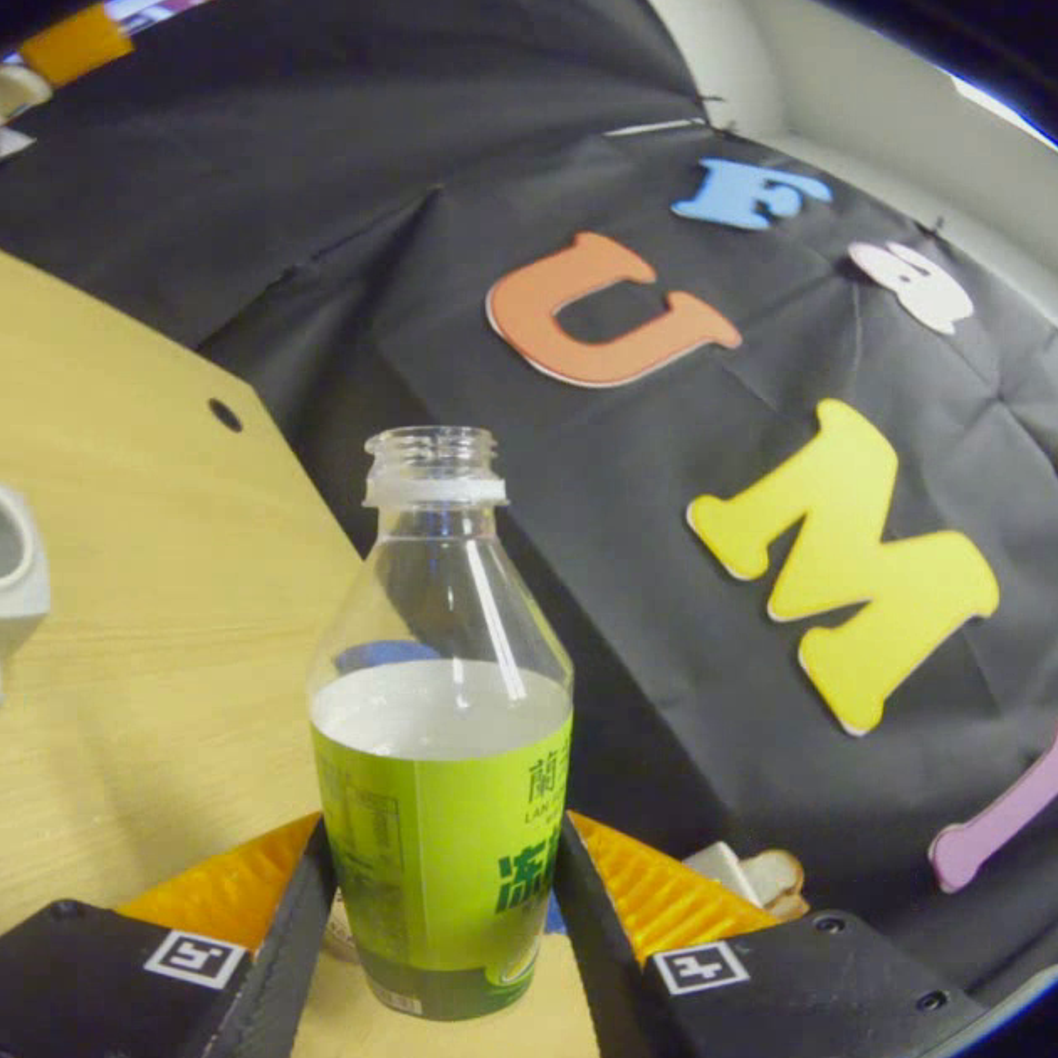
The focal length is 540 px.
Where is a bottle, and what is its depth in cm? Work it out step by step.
Pixel: (442, 670)
Endpoints: (311, 722), (570, 722)
Apparent span = 570 - 311 = 259 px
Real span: about 5.4 cm
Distance from the camera = focal length * real span / apparent span = 540 * 5.4 / 259 = 11.3 cm
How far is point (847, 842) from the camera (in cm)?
41.7
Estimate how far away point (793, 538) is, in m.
0.536
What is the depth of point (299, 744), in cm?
32.1
